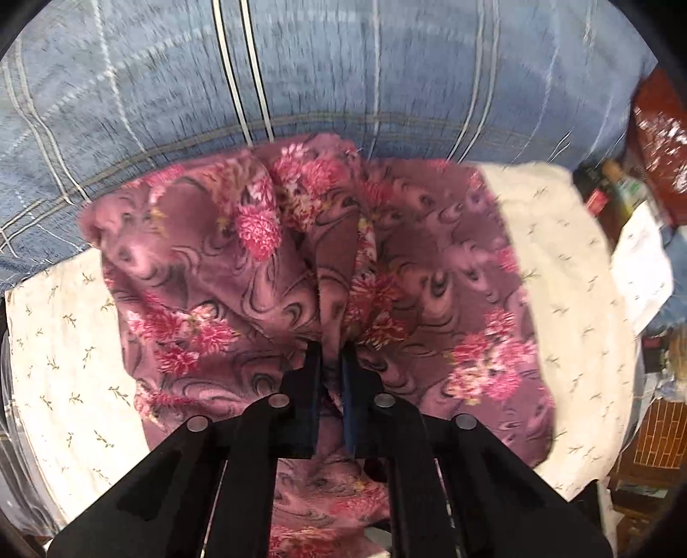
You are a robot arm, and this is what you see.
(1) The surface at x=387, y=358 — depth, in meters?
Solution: It's about 0.181 meters away.
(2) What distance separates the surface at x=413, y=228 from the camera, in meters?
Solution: The camera is 0.210 meters from the surface at x=413, y=228.
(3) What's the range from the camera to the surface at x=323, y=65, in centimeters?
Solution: 12.7 centimeters or so.
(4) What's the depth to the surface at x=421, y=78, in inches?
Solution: I'd estimate 5.5 inches.
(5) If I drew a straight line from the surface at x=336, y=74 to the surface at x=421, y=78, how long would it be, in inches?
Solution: It comes to 2.4 inches.
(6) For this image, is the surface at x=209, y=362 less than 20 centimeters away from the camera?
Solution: Yep.
